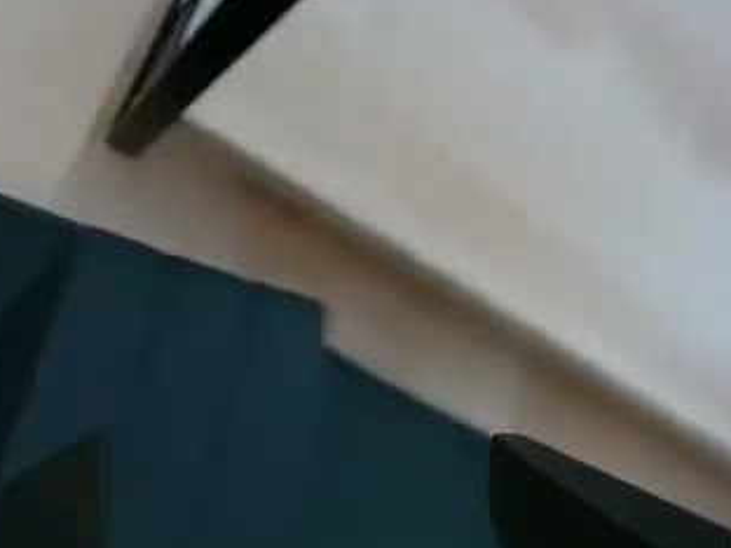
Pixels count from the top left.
Q: Please report the distance between the lens and the surface at 373,31.
A: 23 centimetres
Q: Estimate the distance between the camera and the surface at 671,373.
A: 28 centimetres
Q: What's the straight distance from the surface at 441,272 over to the surface at 671,373?
A: 10 centimetres
